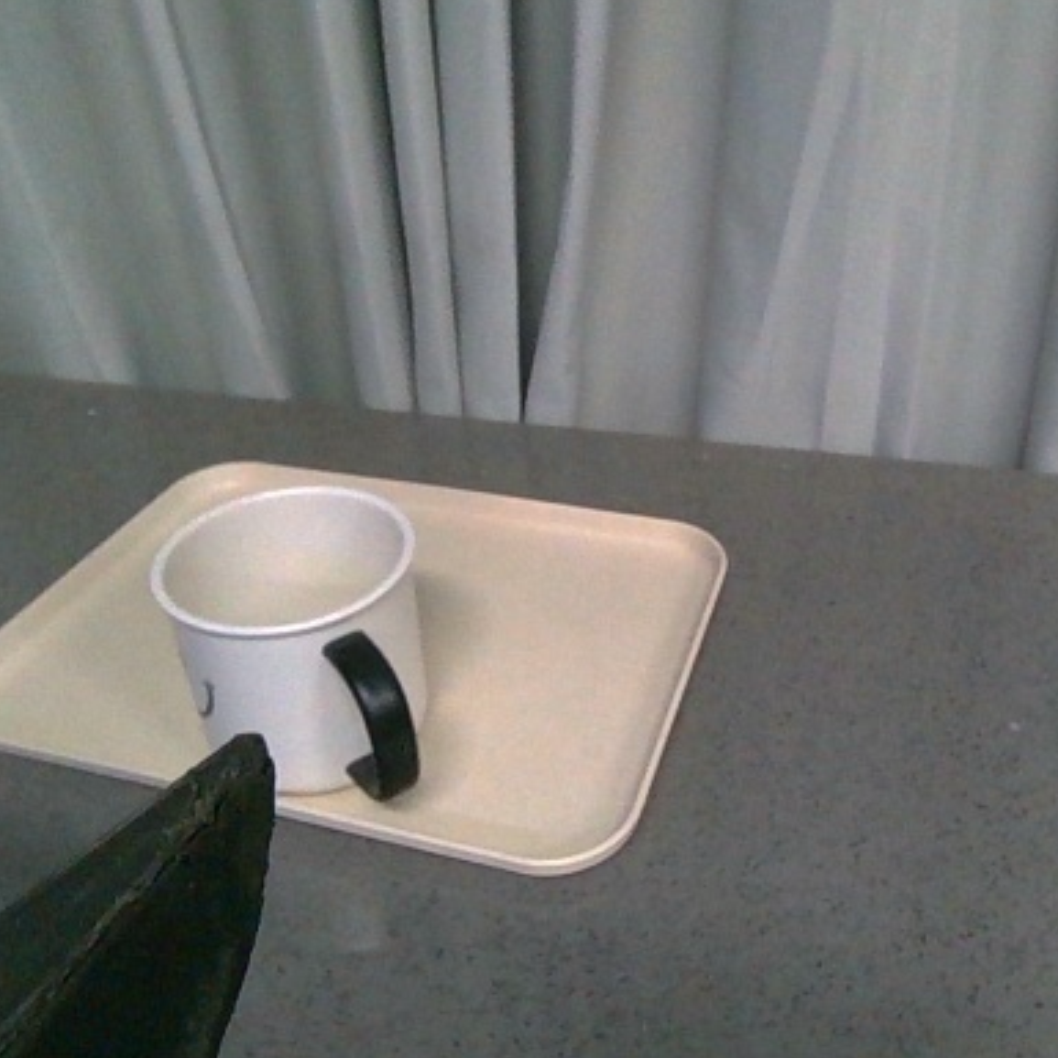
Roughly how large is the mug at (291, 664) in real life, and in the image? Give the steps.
True size ≈ 12.0 cm
Edge pixels: (276, 489), (303, 793)
Size in the image = sqrt((303 - 276)^2 + (793 - 489)^2) = 305 px
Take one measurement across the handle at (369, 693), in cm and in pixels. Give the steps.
True size ≈ 6.0 cm
Edge pixels: (358, 632), (389, 797)
Size in the image = sqrt((389 - 358)^2 + (797 - 632)^2) = 168 px
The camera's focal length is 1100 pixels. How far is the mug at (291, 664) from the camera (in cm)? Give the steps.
Distance from the camera = focal length * true size / size in the image = 1100 * 12.0 / 305 = 43.3 cm
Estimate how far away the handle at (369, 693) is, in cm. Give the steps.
Distance from the camera = focal length * true size / size in the image = 1100 * 6.0 / 168 = 39.3 cm
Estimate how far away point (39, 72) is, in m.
0.645
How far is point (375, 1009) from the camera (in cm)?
34.4
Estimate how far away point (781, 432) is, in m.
0.657
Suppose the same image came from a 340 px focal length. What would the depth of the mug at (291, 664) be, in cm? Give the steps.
Distance from the camera = focal length * true size / size in the image = 340 * 12.0 / 305 = 13.4 cm
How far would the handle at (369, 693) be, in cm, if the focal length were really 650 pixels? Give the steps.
Distance from the camera = focal length * true size / size in the image = 650 * 6.0 / 168 = 23.2 cm
